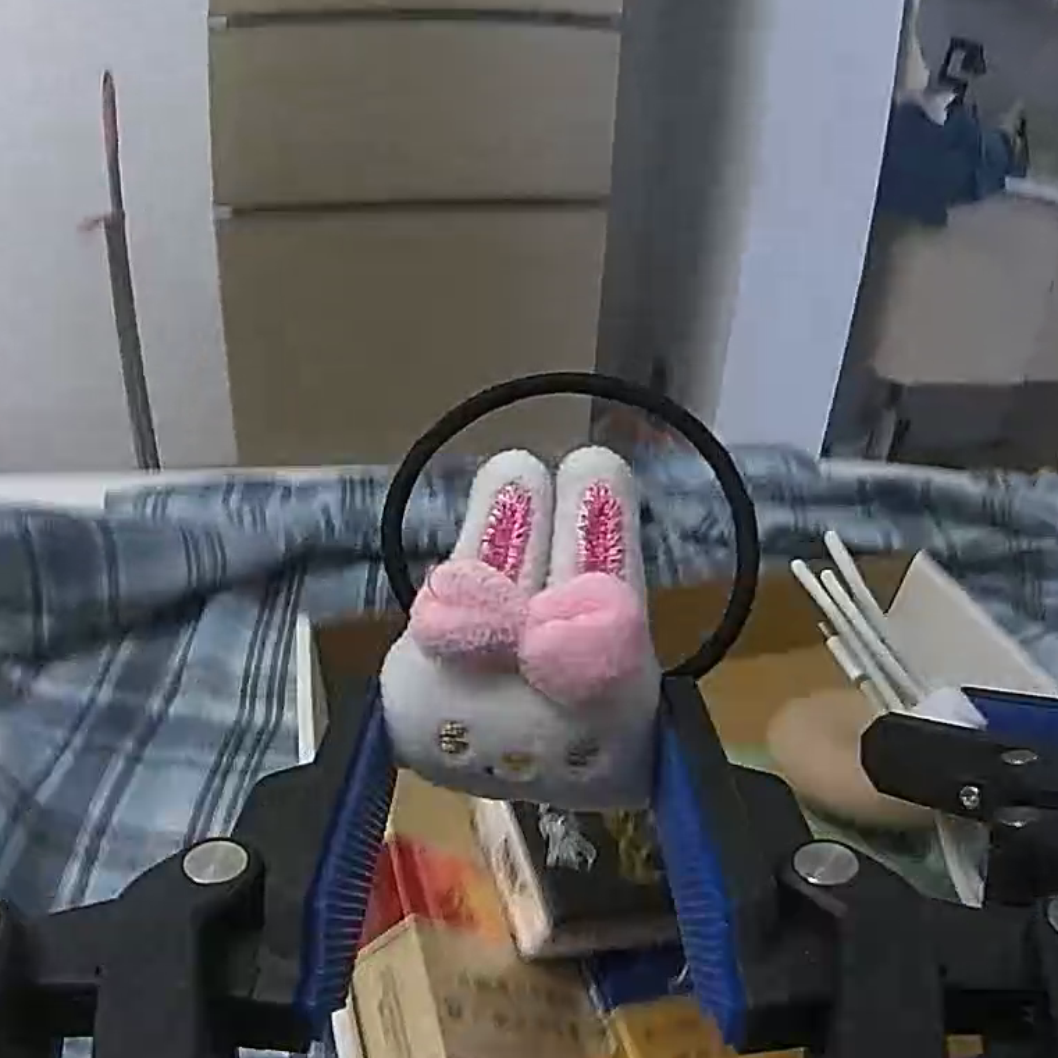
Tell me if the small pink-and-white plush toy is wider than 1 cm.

yes

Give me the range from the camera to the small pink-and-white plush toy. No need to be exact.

11 cm

